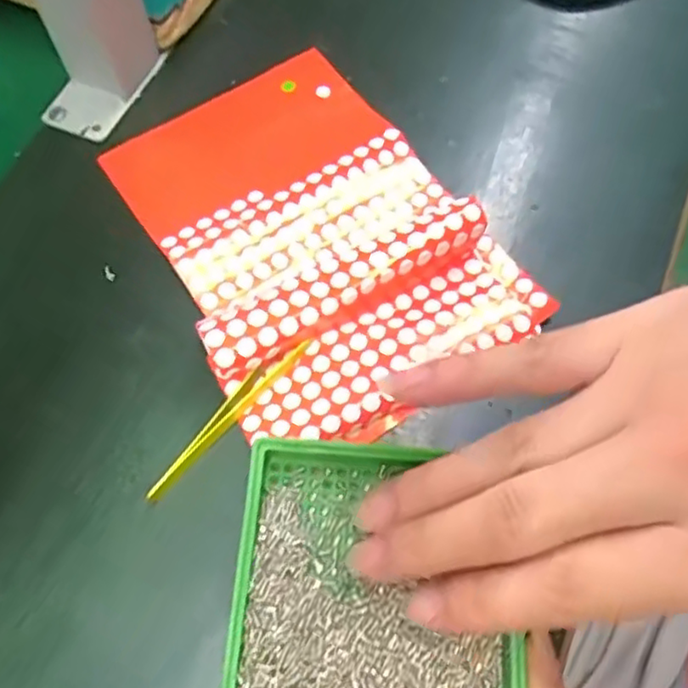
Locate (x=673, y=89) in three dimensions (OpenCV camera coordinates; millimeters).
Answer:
(190, -147, 384)

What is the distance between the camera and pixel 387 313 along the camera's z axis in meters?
0.313

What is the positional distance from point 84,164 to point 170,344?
11.8 cm

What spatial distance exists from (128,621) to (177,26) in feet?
0.992

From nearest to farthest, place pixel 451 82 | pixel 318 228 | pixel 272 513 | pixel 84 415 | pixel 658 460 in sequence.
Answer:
pixel 658 460 → pixel 272 513 → pixel 84 415 → pixel 318 228 → pixel 451 82

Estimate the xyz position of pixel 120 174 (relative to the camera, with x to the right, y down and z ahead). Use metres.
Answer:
(-0.116, -0.088, 0.347)

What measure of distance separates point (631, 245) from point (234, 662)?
0.277 metres

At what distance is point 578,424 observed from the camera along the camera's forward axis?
0.183m

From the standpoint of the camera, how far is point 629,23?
15.66 inches

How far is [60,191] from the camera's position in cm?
34.7

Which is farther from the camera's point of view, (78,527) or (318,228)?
(318,228)

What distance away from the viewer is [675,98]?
0.381 meters

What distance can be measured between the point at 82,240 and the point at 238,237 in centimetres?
8.0

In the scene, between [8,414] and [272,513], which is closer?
[272,513]

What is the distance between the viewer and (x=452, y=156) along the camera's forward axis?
0.354 metres

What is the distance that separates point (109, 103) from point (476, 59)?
0.206m

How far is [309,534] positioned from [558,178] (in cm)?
23.6

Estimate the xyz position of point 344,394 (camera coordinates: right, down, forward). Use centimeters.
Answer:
(0.0, 2.2, 29.3)

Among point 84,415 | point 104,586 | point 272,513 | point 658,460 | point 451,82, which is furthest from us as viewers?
point 451,82

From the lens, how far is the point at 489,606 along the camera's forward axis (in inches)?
7.31

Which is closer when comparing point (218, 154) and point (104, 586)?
point (104, 586)

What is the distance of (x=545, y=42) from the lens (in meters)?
0.385

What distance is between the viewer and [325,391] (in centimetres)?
29.6
